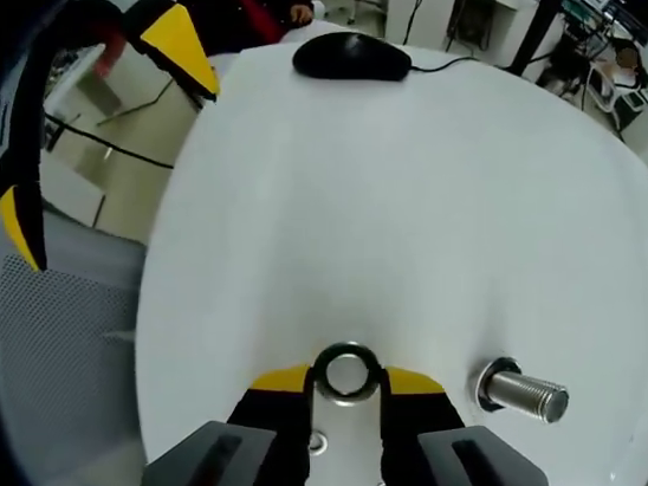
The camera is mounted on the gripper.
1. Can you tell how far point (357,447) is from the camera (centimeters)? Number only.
11.1
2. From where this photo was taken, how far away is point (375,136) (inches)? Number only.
6.8
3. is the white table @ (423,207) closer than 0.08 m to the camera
no
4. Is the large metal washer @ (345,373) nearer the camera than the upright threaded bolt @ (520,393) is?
no
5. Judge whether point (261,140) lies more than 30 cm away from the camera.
no
